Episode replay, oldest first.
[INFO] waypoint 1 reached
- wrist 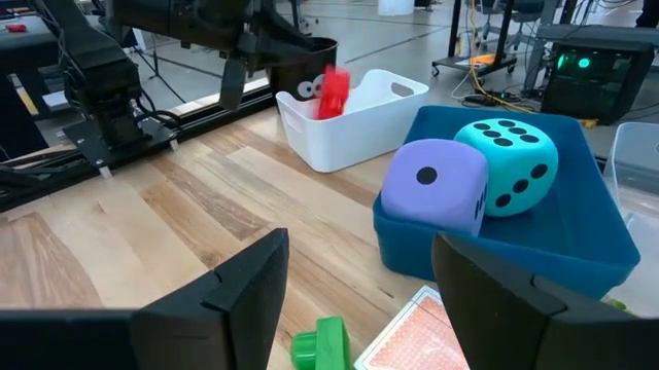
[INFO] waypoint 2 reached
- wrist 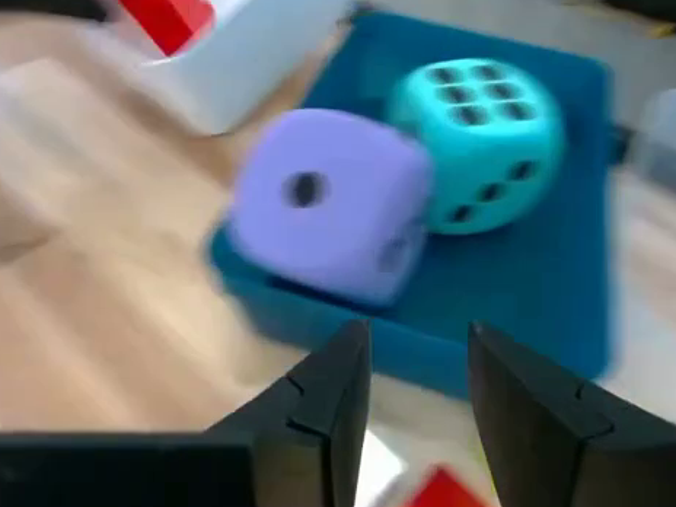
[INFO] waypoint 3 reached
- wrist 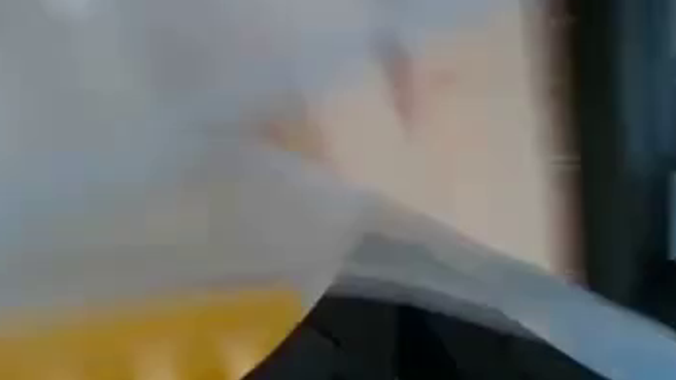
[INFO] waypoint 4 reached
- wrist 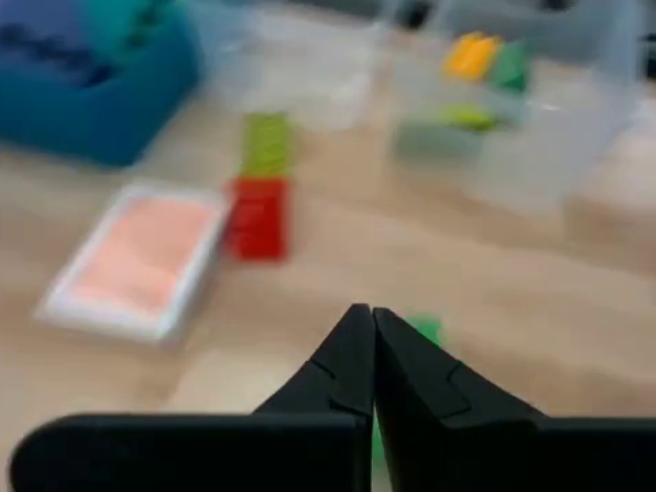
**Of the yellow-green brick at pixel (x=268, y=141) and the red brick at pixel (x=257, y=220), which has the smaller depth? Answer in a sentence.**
When the yellow-green brick at pixel (x=268, y=141) and the red brick at pixel (x=257, y=220) are compared by distance to the camera, the closer is the red brick.

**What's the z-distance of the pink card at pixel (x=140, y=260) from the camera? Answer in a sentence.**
Along the camera's viewing axis, the pink card at pixel (x=140, y=260) is 23.7 cm out.

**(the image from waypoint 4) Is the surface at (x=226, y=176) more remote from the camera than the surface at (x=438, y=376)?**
Yes.

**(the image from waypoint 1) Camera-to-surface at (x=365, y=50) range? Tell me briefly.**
The depth of the surface at (x=365, y=50) is 418.2 cm.

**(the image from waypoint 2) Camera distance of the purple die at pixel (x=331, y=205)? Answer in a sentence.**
The purple die at pixel (x=331, y=205) is at a depth of 21.3 cm.

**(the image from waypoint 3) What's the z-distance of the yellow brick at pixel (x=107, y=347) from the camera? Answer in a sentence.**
Looking through the camera, the yellow brick at pixel (x=107, y=347) is about 11.6 cm away.

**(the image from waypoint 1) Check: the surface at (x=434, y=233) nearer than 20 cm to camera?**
No.

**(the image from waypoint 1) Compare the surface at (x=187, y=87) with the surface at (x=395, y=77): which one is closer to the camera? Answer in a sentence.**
Depth-wise, of the surface at (x=187, y=87) and the surface at (x=395, y=77), the nearer is the surface at (x=395, y=77).

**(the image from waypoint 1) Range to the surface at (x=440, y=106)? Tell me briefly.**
The surface at (x=440, y=106) is at a depth of 45.1 cm.

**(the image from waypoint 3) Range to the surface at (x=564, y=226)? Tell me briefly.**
The depth of the surface at (x=564, y=226) is 18.6 cm.

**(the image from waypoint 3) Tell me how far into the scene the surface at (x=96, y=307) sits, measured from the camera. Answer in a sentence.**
Seen from the camera, the surface at (x=96, y=307) lies at a depth of 12.2 cm.

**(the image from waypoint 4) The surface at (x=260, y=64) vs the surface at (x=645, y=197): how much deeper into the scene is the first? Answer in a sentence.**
Relative to the camera, the surface at (x=260, y=64) is deeper than the surface at (x=645, y=197) by 6.8 cm.

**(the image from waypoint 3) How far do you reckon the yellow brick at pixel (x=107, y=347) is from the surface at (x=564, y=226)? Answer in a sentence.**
distance from the yellow brick at pixel (x=107, y=347) to the surface at (x=564, y=226) is roughly 13.0 cm

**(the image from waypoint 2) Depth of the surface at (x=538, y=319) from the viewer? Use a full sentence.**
The distance between the camera and the surface at (x=538, y=319) comes out to 27.4 cm.

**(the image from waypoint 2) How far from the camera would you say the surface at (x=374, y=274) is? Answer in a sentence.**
The distance from the camera to the surface at (x=374, y=274) is 22.4 cm.

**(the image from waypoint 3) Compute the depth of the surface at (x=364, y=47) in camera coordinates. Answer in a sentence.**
The z-distance from the camera to the surface at (x=364, y=47) is 13.0 cm.

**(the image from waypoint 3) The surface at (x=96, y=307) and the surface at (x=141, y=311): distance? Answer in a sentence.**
Measured in 3D, the distance from the surface at (x=96, y=307) to the surface at (x=141, y=311) is 0.8 cm.

